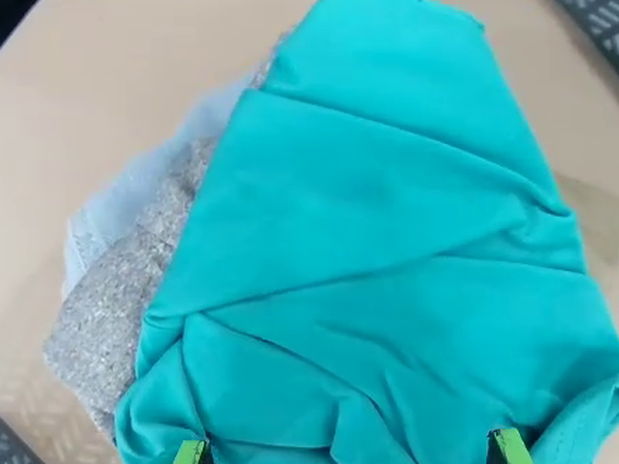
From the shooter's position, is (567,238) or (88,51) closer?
(567,238)

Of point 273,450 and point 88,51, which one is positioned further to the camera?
point 88,51

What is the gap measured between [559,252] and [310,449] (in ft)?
0.350

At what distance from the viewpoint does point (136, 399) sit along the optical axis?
15.0 centimetres

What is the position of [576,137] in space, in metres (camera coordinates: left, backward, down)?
(-0.150, -0.255, -0.055)

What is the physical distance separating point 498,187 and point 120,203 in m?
0.138

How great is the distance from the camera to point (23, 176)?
27.2 cm

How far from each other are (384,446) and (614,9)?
9.11 inches

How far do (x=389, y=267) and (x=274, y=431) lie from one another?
0.062m

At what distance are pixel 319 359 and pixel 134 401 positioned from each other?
0.062 meters

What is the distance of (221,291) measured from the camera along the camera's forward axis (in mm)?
144

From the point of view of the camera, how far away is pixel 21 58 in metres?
0.266

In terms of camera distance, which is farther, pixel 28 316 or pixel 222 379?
pixel 28 316

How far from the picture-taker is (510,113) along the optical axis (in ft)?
0.484

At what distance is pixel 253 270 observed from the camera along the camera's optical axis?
14.5 cm

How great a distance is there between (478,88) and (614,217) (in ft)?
0.562

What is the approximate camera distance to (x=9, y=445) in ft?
0.909

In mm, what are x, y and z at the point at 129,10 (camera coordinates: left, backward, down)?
(104, -260, -128)

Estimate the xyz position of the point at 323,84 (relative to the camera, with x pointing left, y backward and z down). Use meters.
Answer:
(-0.004, -0.144, -0.043)

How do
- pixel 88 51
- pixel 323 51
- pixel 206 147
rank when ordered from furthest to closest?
pixel 88 51 → pixel 206 147 → pixel 323 51

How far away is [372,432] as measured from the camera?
0.489ft

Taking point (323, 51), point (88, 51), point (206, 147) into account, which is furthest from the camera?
point (88, 51)

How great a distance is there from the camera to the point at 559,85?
0.253 m
